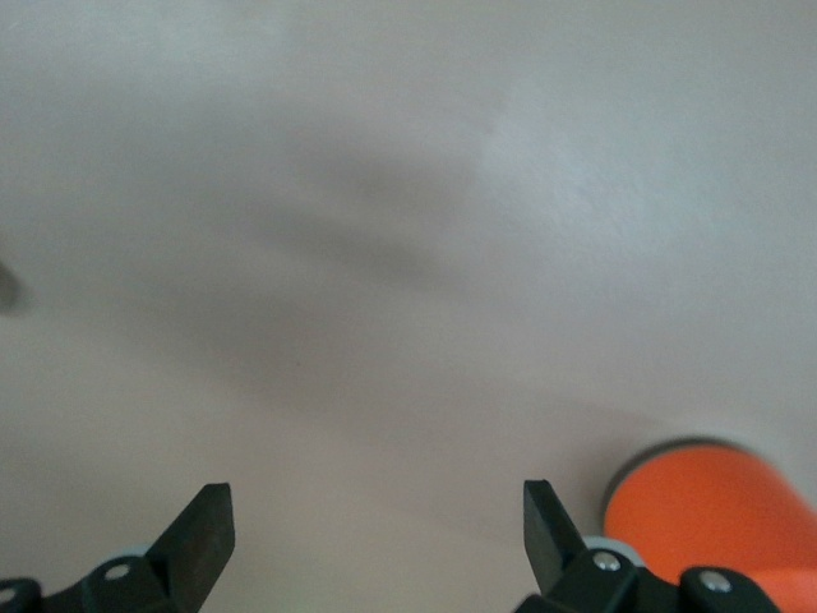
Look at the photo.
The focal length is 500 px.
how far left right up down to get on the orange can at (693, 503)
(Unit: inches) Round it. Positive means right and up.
10, -5
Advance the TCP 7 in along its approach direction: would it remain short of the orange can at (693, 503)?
yes
